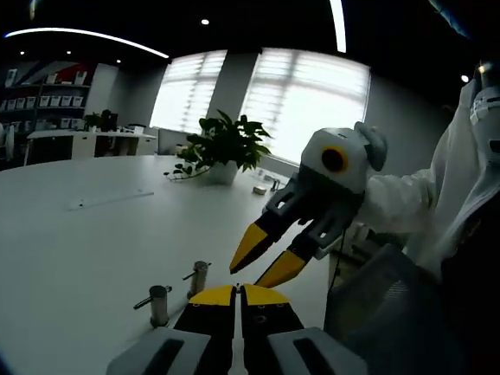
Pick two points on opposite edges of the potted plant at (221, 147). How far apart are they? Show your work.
Actual span ≈ 37.8 cm
Endpoints: (191, 144), (270, 152)
Span in the image = √((270 − 191)² + (152 − 144)²) = 79 px
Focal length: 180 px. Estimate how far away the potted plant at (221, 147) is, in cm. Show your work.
Distance from the camera = focal length × actual span / span in the image = 180 × 37.8 / 79 = 86.1 cm
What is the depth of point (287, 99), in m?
2.201
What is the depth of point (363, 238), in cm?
160.2
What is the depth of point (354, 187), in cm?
14.6
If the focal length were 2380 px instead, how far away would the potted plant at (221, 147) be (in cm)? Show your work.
Distance from the camera = focal length × actual span / span in the image = 2380 × 37.8 / 79 = 1138.8 cm
